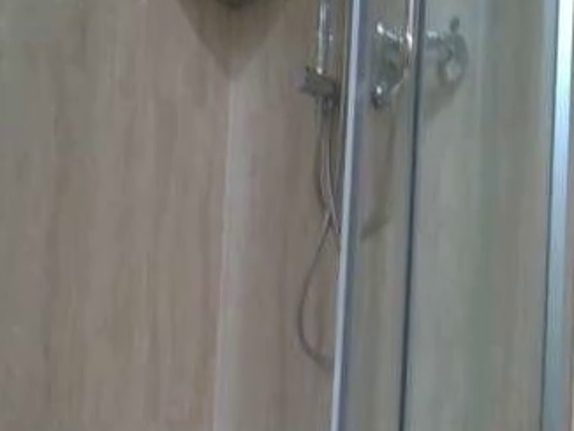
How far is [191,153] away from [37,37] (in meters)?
0.389

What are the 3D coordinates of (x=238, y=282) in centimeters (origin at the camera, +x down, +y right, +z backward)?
(12.5, -11.6, -140.0)

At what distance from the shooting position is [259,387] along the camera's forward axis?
130.2 centimetres

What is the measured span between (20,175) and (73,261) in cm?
16.7

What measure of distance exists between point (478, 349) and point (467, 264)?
109 millimetres

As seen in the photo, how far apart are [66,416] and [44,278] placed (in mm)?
222

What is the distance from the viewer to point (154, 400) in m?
1.325

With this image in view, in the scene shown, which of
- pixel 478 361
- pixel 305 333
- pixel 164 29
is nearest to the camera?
pixel 478 361

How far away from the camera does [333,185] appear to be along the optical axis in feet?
3.916

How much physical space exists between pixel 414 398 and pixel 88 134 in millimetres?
790

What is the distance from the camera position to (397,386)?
104.0 cm

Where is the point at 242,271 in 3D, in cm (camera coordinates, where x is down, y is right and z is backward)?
(10.5, -10.7, -139.3)

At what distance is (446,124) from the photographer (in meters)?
1.037

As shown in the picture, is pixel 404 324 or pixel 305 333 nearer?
pixel 404 324

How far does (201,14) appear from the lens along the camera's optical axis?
4.765ft

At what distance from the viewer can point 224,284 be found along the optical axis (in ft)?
4.731

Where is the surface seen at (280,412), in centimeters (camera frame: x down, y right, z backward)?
(32.8, -1.2, -124.5)

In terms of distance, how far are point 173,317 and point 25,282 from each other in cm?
34.8

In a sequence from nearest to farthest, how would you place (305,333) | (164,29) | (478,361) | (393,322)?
(478,361)
(393,322)
(305,333)
(164,29)

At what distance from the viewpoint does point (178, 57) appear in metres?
1.403

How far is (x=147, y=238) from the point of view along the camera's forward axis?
1.333m

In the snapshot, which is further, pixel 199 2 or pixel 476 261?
pixel 199 2

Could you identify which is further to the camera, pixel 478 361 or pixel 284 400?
pixel 284 400
